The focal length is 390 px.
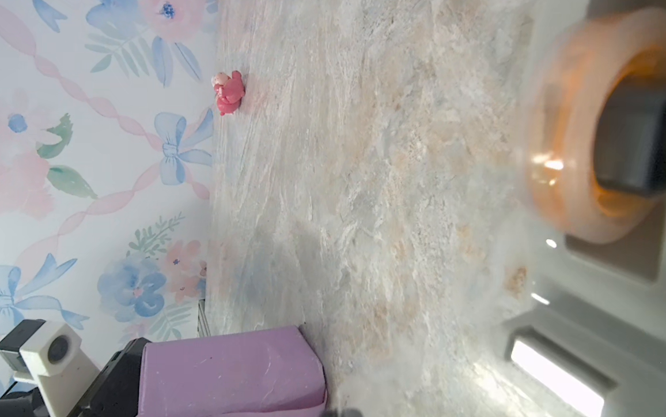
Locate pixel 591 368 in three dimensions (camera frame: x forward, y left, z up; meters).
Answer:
(0.094, -0.064, -0.037)

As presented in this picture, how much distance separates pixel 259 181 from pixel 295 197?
0.12 metres

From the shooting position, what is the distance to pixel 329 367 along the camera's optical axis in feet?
1.03

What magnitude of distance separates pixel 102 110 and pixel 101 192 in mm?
151

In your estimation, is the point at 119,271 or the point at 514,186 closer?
the point at 514,186

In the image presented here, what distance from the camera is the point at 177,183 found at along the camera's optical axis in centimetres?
84.6

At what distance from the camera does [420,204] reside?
0.702ft

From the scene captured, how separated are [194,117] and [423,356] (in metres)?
0.75

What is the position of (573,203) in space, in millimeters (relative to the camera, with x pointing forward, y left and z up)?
(83, -52, 1)

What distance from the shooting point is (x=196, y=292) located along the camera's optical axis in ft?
3.05

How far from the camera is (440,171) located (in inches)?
7.87

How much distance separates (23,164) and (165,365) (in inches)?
24.67

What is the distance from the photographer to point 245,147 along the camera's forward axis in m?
0.56

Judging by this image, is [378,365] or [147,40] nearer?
[378,365]

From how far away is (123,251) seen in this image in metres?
0.83

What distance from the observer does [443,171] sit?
198 mm

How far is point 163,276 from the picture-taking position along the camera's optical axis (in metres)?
0.89

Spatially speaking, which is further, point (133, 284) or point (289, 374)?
point (133, 284)

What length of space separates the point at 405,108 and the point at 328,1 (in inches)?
5.63

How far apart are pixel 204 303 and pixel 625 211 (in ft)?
2.90

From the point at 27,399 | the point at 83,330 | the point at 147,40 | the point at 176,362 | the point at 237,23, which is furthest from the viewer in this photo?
the point at 83,330

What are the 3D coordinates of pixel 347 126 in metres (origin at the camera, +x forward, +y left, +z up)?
(0.288, -0.010, 0.056)

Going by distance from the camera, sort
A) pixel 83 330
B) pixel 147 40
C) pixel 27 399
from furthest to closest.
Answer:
1. pixel 83 330
2. pixel 147 40
3. pixel 27 399
